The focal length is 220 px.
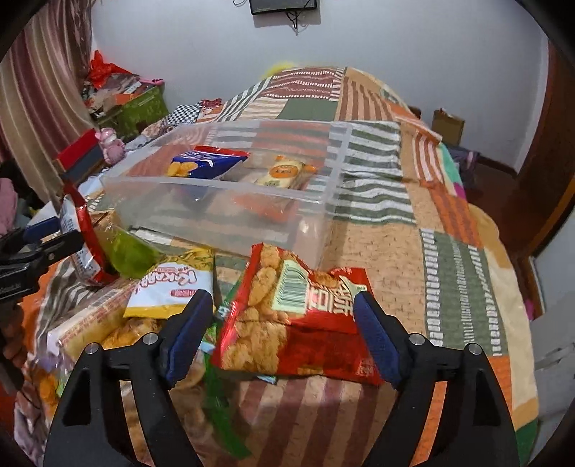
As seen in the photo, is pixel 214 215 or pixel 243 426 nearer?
pixel 243 426

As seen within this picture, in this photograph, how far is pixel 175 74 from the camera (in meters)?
1.222

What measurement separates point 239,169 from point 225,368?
0.267 m

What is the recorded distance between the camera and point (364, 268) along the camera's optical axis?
172 mm

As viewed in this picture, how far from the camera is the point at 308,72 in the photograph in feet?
1.574

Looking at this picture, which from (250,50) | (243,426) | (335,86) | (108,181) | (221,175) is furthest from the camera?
(250,50)

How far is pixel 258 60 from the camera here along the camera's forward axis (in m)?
1.121

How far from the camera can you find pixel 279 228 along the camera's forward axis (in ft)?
0.506

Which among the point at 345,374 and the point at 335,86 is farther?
the point at 335,86

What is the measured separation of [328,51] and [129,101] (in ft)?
4.458

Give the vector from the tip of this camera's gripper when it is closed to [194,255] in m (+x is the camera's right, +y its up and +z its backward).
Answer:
(-0.077, 0.022, -0.054)

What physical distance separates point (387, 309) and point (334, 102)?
43.0 centimetres

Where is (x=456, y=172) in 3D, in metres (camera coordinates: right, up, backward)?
(0.351, 0.134, -0.328)

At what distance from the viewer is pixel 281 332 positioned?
107 millimetres

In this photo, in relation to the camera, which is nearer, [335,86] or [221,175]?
[221,175]

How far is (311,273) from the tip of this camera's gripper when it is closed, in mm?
23

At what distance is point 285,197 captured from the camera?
0.431 ft

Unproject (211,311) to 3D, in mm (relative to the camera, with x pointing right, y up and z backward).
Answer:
(-34, -36, -103)

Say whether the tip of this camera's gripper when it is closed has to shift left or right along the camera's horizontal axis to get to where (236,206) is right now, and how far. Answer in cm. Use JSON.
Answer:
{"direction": "left", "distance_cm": 3.2}

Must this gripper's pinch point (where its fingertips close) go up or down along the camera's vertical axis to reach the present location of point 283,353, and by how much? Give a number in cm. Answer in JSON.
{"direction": "down", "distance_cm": 2.4}

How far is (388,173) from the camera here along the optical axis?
29.0 centimetres

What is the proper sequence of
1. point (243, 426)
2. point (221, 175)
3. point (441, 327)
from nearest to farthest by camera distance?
1. point (243, 426)
2. point (441, 327)
3. point (221, 175)

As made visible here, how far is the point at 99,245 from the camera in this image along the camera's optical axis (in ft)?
0.523

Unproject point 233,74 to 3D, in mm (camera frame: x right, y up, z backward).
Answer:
(-337, 1153, -1225)

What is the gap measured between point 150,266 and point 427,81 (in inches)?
67.41

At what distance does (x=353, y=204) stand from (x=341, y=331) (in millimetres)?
155

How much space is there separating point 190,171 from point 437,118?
4.592ft
